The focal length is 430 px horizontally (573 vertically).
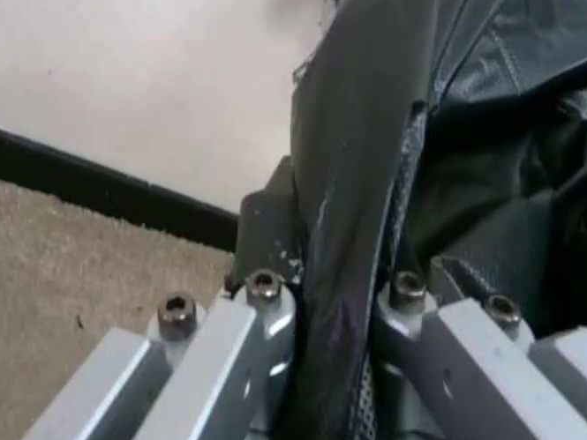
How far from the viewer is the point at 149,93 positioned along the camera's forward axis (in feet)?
1.664

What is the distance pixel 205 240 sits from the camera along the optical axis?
63.8 cm

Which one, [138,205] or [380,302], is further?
[138,205]

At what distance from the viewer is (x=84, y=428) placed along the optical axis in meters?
0.066

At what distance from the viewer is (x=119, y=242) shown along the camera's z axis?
1.832 ft

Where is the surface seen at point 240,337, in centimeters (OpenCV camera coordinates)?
(-1.0, 1.6, 8.1)

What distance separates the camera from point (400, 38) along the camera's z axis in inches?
4.61

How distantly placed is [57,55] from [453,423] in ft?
1.653

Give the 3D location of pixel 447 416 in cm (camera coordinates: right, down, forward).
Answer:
(2.9, 2.8, 8.4)

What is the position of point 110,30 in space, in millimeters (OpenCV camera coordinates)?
(-202, -157, 458)

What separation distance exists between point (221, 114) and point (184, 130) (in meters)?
0.050

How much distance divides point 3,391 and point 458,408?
44.4 cm

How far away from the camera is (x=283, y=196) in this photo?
0.126 meters

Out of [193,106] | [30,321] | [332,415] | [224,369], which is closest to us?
[224,369]

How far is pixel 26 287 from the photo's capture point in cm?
45.7

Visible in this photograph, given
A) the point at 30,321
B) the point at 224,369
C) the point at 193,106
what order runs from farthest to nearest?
the point at 193,106
the point at 30,321
the point at 224,369

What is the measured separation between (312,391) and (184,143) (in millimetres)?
489

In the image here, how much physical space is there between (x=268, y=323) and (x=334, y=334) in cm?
1.5

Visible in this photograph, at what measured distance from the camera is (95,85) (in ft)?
1.594

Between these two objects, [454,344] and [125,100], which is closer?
[454,344]

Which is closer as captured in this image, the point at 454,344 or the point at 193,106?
the point at 454,344

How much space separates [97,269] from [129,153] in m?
0.116

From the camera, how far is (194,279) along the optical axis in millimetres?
596
